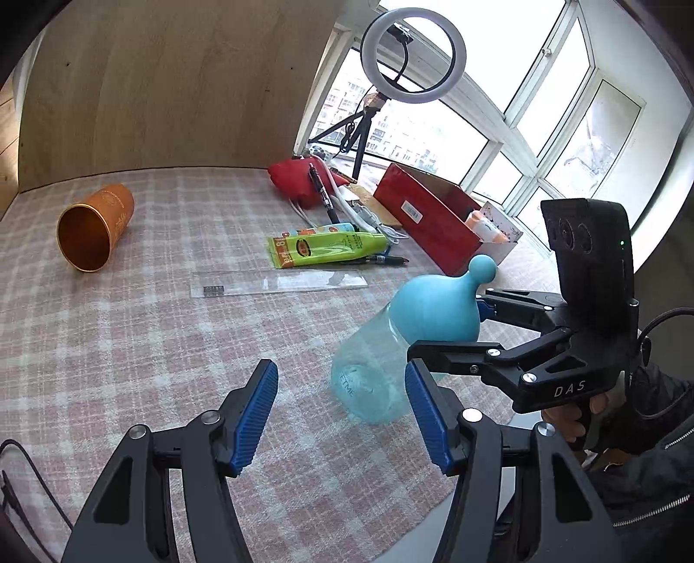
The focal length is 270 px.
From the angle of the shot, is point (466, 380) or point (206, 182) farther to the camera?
point (206, 182)

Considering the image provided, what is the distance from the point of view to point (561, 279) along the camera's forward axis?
0.147 meters

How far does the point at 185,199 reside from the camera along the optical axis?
299mm

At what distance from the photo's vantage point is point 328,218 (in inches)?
15.86

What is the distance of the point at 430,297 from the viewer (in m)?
0.150

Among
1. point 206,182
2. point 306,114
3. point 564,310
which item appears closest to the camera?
point 564,310

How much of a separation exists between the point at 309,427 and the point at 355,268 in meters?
0.212

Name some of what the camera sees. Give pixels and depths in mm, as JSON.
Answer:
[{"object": "red box", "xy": [434, 224], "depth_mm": 440}]

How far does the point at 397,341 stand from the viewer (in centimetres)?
15.6

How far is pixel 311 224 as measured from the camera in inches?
14.37

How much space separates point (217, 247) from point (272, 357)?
0.142m

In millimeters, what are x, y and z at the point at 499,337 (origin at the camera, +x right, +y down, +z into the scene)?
(260, 73, 382)

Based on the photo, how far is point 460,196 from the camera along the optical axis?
0.661 meters

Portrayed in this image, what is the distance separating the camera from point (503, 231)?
553 mm

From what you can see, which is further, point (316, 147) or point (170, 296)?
point (316, 147)

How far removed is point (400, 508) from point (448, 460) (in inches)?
6.10

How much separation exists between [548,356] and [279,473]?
18.5 cm

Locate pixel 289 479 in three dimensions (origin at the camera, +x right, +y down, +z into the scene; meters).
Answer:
(-0.037, 0.128, 0.148)
